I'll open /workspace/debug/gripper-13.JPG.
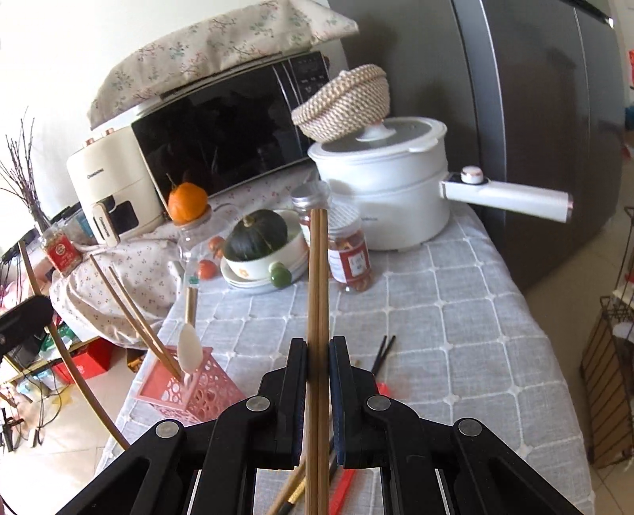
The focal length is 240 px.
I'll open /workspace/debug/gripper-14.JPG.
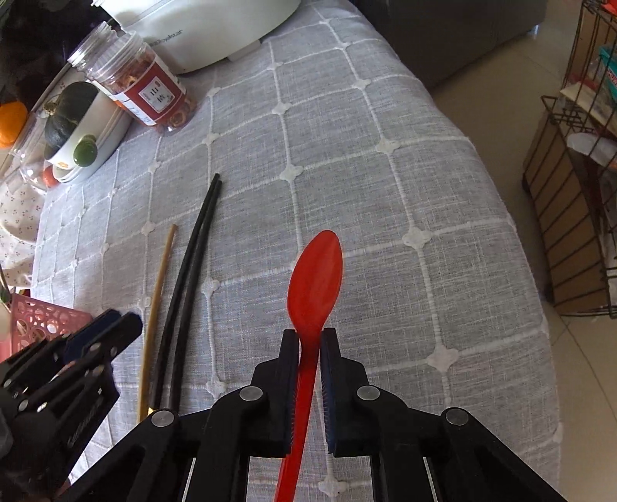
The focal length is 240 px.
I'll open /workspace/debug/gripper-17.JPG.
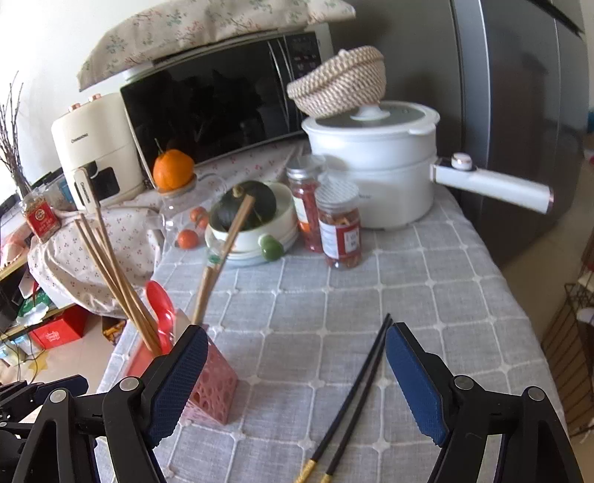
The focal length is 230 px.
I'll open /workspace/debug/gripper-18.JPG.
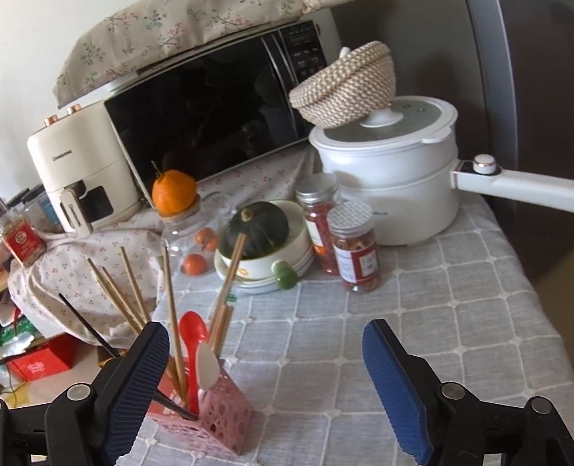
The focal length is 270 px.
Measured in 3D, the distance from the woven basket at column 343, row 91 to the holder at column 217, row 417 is 42.7 cm.
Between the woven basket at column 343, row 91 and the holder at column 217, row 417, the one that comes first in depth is the holder.
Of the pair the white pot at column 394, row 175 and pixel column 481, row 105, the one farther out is pixel column 481, row 105.
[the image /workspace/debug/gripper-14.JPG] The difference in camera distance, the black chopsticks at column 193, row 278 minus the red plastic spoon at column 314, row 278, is 7.6 cm.
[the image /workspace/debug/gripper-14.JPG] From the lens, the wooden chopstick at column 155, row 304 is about 20.2 cm away.
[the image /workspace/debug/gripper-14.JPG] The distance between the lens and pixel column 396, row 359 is 14.6 cm.
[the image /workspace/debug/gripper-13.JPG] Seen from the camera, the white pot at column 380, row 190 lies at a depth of 40.7 cm.
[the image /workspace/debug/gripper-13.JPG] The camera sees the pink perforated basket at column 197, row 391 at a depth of 24.5 cm.
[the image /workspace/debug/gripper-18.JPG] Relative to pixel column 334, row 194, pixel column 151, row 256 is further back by 26.5 cm.
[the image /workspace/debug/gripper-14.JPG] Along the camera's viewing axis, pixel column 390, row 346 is 14.9 cm out.
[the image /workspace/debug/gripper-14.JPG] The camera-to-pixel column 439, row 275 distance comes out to 15.1 cm.
